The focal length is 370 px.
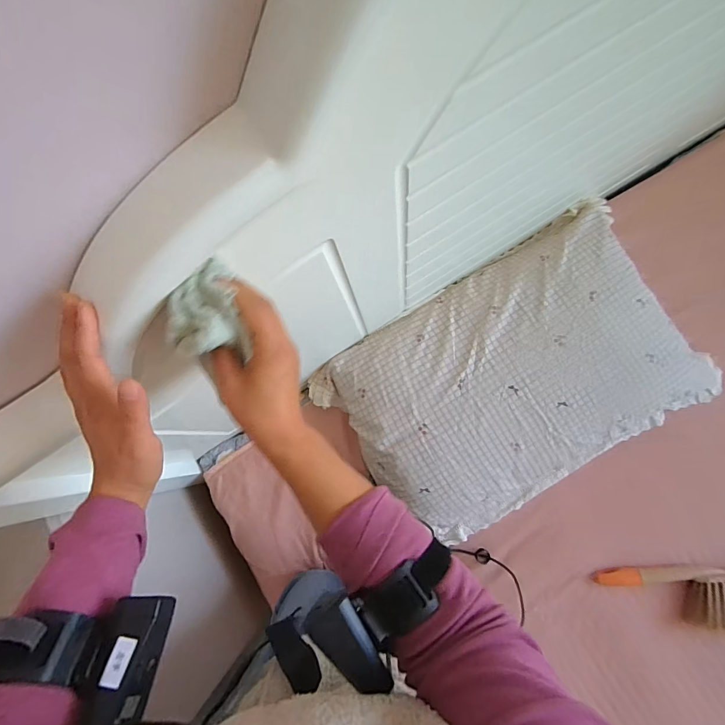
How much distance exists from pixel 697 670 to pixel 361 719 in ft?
2.906

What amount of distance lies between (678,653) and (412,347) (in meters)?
0.778

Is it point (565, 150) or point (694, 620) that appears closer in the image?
point (565, 150)

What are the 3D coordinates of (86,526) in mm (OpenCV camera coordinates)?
(-200, 119, 275)

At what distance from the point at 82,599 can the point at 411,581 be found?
22.2cm

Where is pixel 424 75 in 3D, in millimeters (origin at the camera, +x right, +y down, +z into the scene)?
(48, -221, 286)

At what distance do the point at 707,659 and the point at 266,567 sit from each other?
0.881 m

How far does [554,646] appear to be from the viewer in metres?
0.726

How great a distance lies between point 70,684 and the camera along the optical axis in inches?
9.18

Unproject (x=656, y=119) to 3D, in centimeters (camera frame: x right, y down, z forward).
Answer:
(51.2, -42.3, 63.6)

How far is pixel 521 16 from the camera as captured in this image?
272 millimetres

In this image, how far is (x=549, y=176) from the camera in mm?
594

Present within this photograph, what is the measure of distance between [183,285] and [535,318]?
0.643 m

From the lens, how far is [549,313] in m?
0.717

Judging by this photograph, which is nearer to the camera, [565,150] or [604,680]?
[565,150]

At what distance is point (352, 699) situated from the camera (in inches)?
9.01

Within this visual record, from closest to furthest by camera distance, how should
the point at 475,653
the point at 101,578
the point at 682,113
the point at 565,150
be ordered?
the point at 475,653, the point at 101,578, the point at 565,150, the point at 682,113

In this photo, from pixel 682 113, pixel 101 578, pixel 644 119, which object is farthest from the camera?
pixel 682 113

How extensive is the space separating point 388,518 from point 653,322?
2.383 feet

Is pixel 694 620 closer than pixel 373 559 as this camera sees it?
No

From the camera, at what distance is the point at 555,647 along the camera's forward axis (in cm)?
72.6

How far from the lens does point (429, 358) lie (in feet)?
2.377

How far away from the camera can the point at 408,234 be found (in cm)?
49.1
